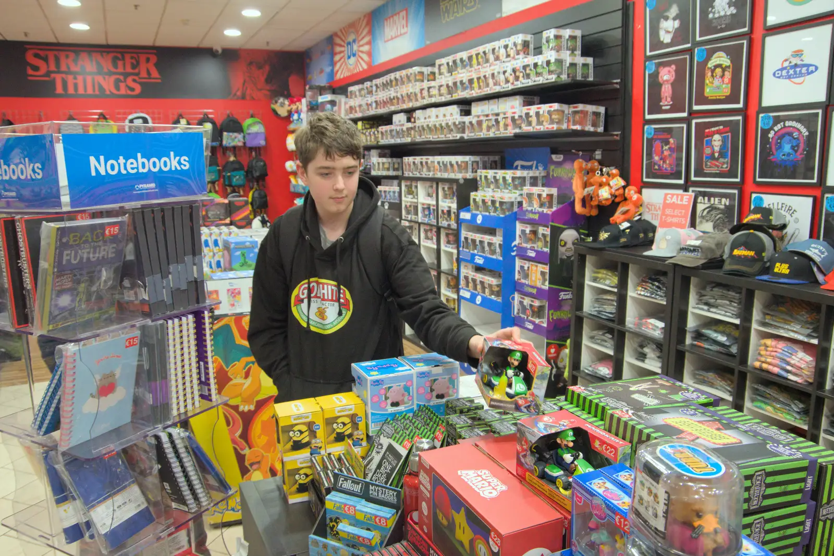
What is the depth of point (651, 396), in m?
1.438
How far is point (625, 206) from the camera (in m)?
3.832
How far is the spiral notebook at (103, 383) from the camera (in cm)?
169.4
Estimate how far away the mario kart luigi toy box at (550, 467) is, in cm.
119.5
